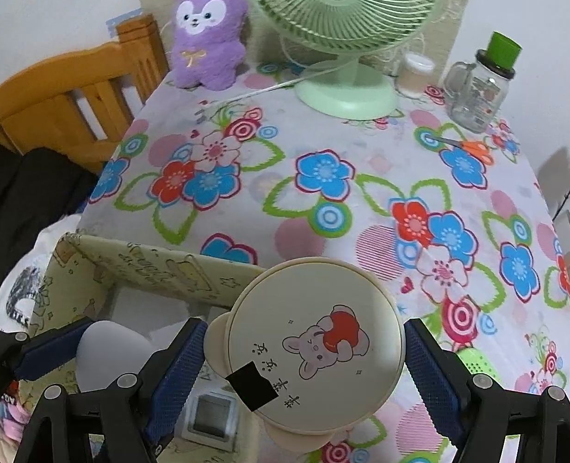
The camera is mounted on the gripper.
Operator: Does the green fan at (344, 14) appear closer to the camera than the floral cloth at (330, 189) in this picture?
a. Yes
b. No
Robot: a
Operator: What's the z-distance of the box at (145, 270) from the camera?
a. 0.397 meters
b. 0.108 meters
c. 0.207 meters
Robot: c
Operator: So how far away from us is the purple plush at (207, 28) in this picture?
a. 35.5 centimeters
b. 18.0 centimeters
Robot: a
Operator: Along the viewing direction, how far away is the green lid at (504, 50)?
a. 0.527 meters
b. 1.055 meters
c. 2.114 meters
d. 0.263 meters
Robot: d
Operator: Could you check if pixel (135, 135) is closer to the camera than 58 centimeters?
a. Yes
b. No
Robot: a
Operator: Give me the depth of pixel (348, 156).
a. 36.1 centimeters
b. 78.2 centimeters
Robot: a
